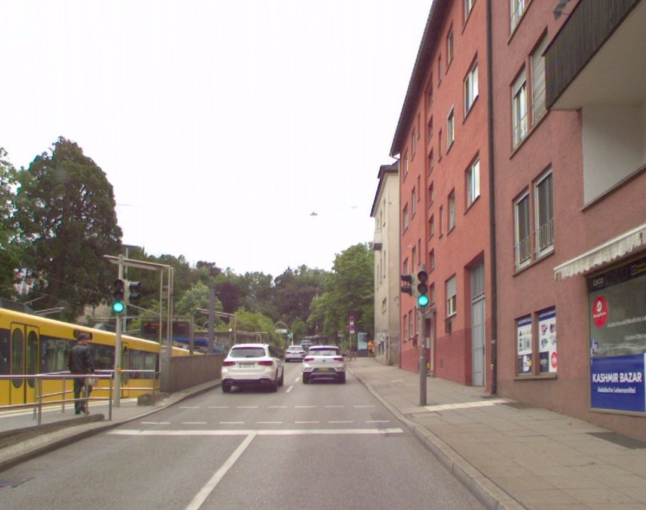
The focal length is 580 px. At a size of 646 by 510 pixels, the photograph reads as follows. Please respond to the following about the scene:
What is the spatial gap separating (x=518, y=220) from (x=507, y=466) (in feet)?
28.0

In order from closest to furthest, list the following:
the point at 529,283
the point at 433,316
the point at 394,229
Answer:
1. the point at 529,283
2. the point at 433,316
3. the point at 394,229

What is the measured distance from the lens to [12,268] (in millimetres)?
54443

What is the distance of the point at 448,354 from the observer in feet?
65.1

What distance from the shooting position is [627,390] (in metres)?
8.18

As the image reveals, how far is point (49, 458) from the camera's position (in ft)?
24.6

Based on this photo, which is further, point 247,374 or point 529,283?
point 247,374

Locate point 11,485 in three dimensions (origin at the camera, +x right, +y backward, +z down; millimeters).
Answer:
(-3499, -6184, 2554)

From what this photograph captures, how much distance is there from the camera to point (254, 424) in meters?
10.8

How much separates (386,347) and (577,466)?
33049 millimetres

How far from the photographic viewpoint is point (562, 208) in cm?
1093

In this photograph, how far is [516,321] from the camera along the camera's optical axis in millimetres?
13202

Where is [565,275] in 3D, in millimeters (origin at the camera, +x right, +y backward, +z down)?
(3971, -9571, 371)

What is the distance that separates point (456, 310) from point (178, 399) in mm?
9192

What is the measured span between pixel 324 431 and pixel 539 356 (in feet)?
16.3

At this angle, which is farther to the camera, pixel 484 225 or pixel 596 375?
pixel 484 225

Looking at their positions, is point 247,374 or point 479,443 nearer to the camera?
point 479,443

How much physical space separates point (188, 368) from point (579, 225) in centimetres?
1298

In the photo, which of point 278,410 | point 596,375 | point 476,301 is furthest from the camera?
point 476,301

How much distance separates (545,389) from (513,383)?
1899mm

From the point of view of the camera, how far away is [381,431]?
9825mm

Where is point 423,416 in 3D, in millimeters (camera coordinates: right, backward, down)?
(1986, -11038, 3138)

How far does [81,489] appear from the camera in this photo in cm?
593
